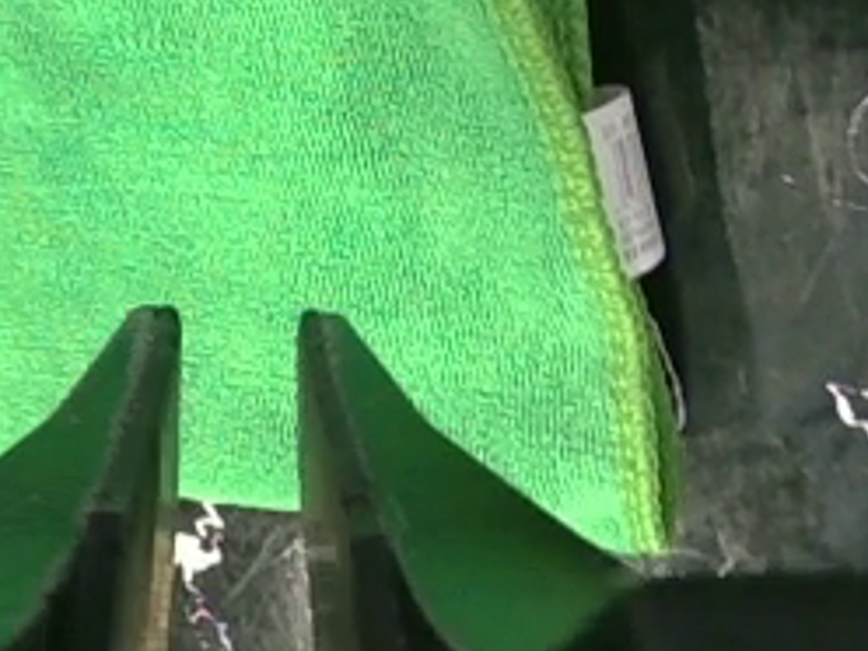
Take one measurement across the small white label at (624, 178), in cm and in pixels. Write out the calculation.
Real size ≈ 2.7 cm
Opposite edges: (602, 85), (646, 269)
Size in the image = √((646 − 602)² + (269 − 85)²) = 189 px
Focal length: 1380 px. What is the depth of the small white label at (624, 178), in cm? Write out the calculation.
Distance from the camera = focal length × real size ÷ size in the image = 1380 × 2.7 ÷ 189 = 19.7 cm
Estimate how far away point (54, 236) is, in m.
0.233
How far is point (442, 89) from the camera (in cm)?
18.4
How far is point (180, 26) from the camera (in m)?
0.202
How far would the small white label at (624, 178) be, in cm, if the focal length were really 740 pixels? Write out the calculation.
Distance from the camera = focal length × real size ÷ size in the image = 740 × 2.7 ÷ 189 = 10.6 cm
